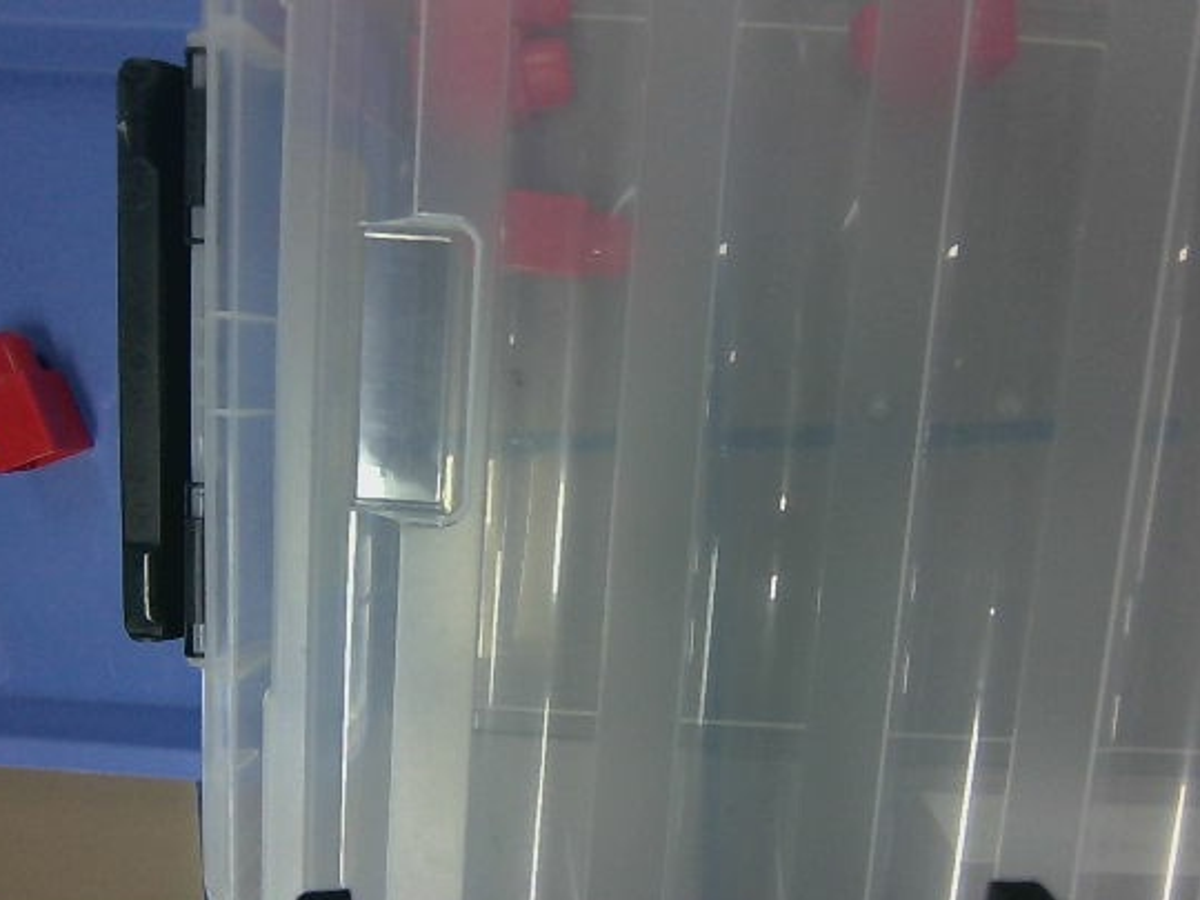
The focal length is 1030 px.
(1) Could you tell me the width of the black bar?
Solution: Probably around 21 mm.
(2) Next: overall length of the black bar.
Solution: Approximately 170 mm.
